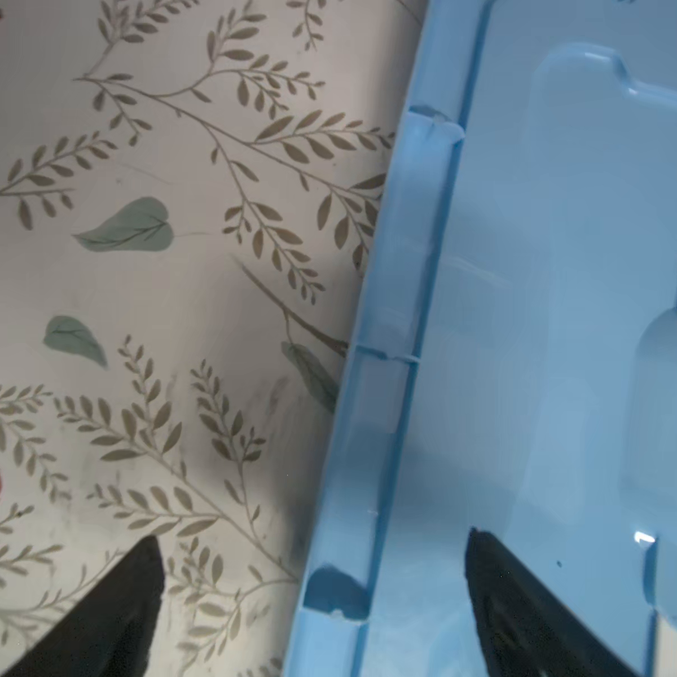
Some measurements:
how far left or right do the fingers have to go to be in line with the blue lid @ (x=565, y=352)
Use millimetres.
right by 85 mm
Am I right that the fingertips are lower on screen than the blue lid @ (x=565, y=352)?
yes
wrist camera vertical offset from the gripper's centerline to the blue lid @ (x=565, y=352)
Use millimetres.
up by 27 mm
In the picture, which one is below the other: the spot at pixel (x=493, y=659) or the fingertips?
the spot at pixel (x=493, y=659)
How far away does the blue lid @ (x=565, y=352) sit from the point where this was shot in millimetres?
about 128 mm
